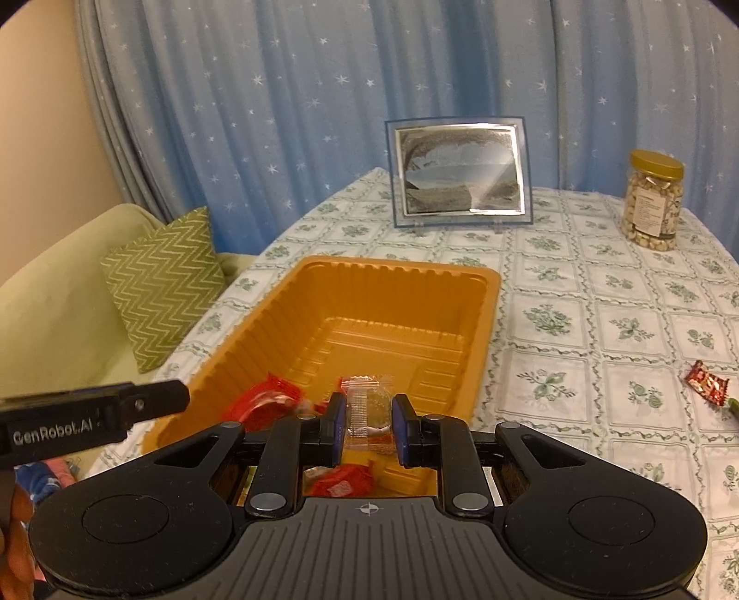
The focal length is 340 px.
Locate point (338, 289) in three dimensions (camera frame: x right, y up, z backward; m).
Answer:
(-0.032, 0.033, -0.375)

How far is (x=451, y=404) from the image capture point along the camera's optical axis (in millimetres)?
267

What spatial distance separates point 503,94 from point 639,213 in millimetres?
355

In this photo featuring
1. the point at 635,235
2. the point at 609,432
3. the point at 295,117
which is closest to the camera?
the point at 609,432

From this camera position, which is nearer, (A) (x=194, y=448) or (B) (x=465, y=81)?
(A) (x=194, y=448)

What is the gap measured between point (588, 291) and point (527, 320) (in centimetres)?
9.9

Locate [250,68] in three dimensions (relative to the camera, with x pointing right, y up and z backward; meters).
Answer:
(-0.305, 0.653, -0.683)

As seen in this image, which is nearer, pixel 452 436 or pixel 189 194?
pixel 452 436

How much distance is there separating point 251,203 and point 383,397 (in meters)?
1.086

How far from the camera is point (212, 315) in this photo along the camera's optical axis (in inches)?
17.36

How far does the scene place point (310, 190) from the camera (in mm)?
911

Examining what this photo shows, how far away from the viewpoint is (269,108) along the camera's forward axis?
75.4 cm

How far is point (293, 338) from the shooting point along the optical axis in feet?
1.145

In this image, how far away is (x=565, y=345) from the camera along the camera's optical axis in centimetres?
29.9

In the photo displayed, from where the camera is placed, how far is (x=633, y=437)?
8.09 inches

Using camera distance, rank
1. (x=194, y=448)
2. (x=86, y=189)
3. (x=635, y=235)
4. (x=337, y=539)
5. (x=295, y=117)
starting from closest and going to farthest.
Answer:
(x=337, y=539) < (x=194, y=448) < (x=635, y=235) < (x=295, y=117) < (x=86, y=189)

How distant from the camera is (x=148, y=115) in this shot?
2.811 feet

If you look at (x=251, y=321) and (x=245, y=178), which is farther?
(x=245, y=178)

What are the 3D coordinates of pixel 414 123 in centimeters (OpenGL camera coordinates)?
(7.1, 29.9, -46.3)

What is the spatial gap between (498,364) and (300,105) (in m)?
0.789

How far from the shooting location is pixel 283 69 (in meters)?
0.686

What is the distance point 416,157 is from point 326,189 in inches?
18.25

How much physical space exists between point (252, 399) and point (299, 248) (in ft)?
1.159
